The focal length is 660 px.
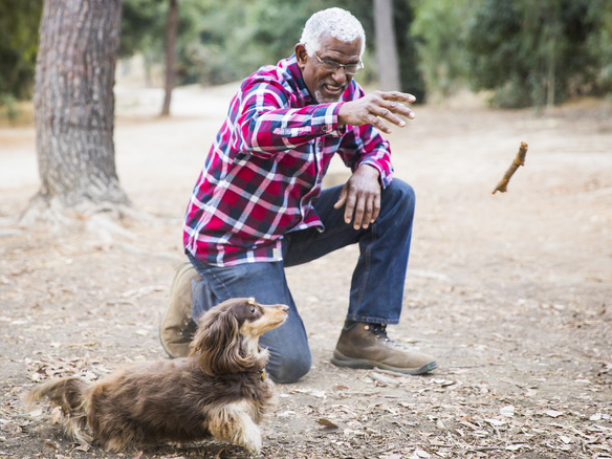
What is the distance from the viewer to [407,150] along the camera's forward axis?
16.0 metres

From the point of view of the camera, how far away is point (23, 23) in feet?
71.6

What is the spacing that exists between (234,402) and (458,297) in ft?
10.3

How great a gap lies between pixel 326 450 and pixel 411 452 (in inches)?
14.7

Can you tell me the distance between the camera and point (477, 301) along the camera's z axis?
5360 mm

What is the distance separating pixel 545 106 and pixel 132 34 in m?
17.3

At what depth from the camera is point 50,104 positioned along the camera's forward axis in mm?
6789

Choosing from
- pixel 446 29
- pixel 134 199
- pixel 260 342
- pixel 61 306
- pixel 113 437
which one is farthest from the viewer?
pixel 446 29

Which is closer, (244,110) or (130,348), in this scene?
(244,110)

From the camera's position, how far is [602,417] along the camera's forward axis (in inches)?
129

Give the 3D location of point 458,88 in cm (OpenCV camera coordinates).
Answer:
(684, -633, 2980)

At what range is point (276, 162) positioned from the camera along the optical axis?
3452 mm

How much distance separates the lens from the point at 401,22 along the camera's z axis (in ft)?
101

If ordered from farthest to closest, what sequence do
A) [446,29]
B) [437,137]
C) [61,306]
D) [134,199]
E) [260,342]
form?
[446,29]
[437,137]
[134,199]
[61,306]
[260,342]

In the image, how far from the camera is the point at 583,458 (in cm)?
290

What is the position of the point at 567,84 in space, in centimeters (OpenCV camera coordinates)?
(927, -515, 2372)

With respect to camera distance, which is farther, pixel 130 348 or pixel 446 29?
pixel 446 29

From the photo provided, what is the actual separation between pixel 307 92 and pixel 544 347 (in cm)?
230

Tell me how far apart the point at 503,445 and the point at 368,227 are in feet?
4.56

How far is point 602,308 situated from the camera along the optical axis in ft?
16.7

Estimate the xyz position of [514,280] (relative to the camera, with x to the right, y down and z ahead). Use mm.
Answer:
(1865, 456, 5978)

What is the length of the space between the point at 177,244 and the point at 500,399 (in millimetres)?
4283

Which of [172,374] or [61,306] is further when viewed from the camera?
[61,306]
